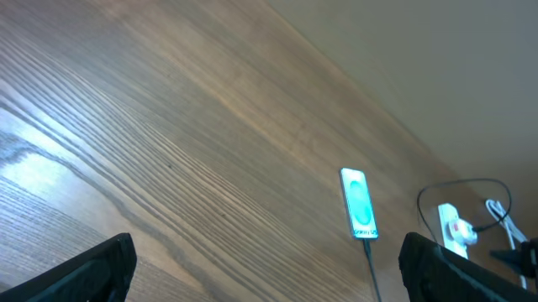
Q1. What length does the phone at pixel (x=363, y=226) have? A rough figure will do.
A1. Approximately 142 mm.

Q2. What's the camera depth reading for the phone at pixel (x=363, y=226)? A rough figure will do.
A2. Approximately 535 mm.

